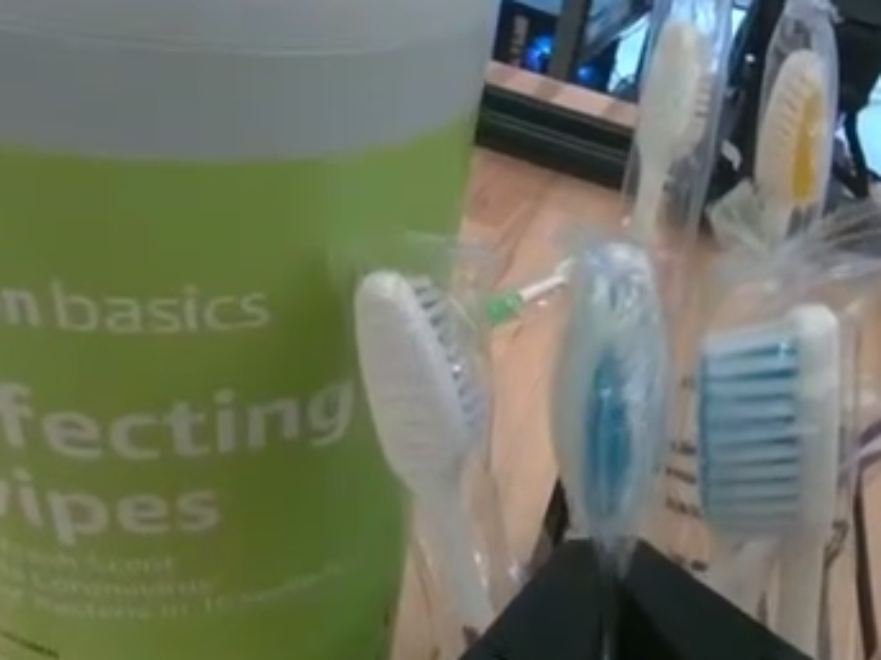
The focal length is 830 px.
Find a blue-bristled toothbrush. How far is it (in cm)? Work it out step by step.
Pixel: (769, 364)
Endpoints: (700, 479), (838, 479)
Apparent span = 838 - 700 = 138 px
Physical span ≈ 1.6 cm
Depth = focal length * physical span / apparent span = 830 * 1.6 / 138 = 9.6 cm
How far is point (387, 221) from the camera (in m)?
0.121
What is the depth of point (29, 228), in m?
0.102
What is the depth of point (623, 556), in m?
0.097
